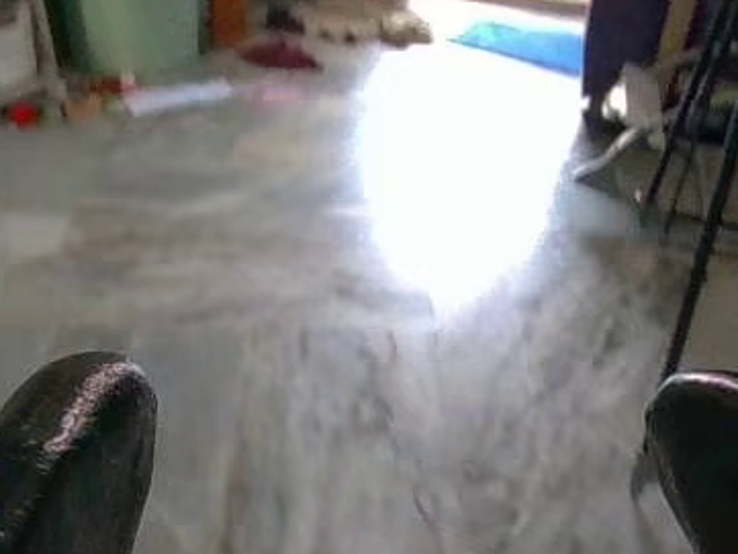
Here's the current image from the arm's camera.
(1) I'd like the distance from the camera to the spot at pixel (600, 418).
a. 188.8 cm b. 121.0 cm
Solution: b.
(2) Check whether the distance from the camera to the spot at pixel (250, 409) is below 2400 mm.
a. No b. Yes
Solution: b.
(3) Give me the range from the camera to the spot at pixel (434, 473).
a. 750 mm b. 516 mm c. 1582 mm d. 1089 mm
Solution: d.
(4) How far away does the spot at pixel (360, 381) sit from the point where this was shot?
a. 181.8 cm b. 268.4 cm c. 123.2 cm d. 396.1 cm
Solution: c.
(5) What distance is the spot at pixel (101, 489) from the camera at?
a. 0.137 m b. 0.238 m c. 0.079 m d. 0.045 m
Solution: c.
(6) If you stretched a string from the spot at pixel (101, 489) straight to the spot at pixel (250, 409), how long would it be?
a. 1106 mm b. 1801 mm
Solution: a.
